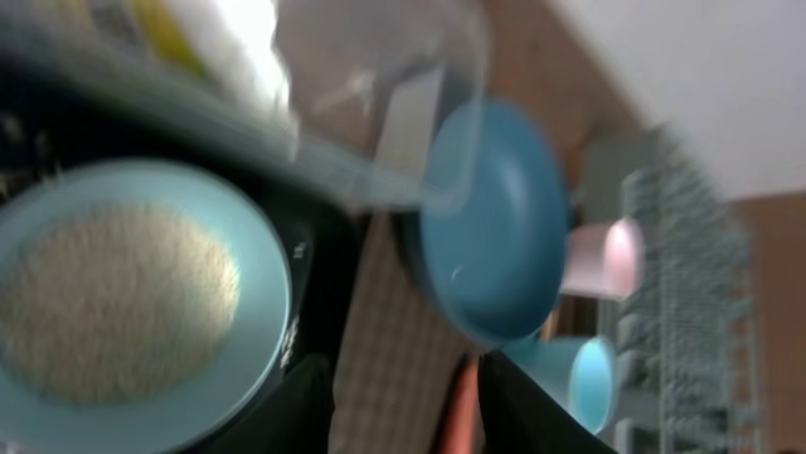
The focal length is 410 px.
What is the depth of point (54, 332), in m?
0.178
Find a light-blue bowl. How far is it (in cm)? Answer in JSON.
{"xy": [158, 424], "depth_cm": 19.8}
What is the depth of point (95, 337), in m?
0.186
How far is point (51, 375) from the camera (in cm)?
17.7
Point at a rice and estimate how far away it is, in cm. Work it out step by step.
Pixel: (119, 289)
Edges: (119, 206), (119, 401)
Apparent size = 401 − 206 = 195 px
True size ≈ 9.5 cm
Depth = focal length × true size ÷ apparent size = 410 × 9.5 ÷ 195 = 20.0 cm
